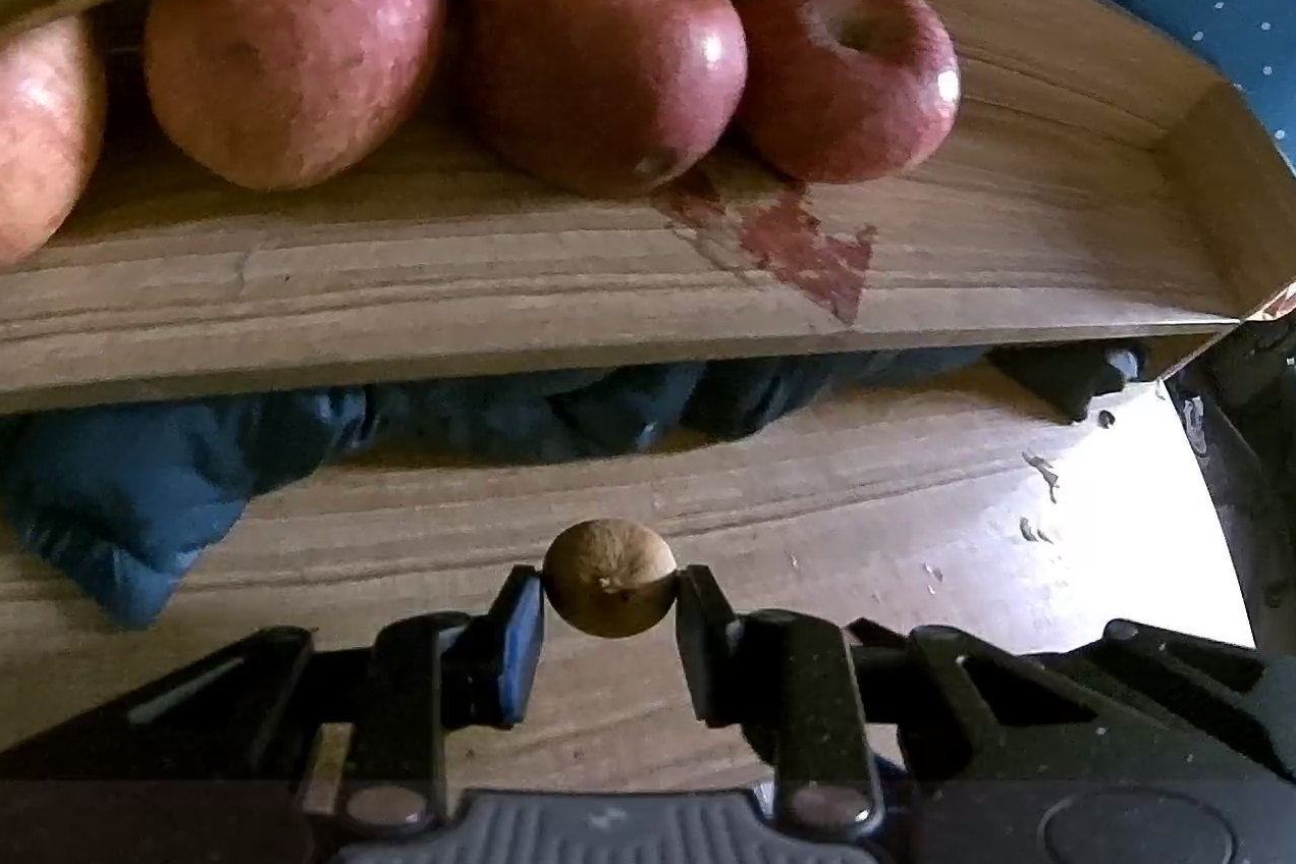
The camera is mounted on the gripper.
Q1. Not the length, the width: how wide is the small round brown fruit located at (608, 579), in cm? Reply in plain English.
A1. A grasp on the small round brown fruit located at (608, 579) requires a jaw opening of about 2.5cm.

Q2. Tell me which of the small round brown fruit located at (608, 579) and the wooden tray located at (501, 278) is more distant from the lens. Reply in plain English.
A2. Of the small round brown fruit located at (608, 579) and the wooden tray located at (501, 278), the more distant from the viewpoint is the wooden tray.

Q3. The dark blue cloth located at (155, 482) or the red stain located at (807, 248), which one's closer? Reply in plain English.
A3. Of the red stain located at (807, 248) and the dark blue cloth located at (155, 482), the camera is closer to the dark blue cloth.

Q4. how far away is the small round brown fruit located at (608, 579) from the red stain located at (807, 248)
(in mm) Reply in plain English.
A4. distance from the red stain located at (807, 248) to the small round brown fruit located at (608, 579) is roughly 109mm

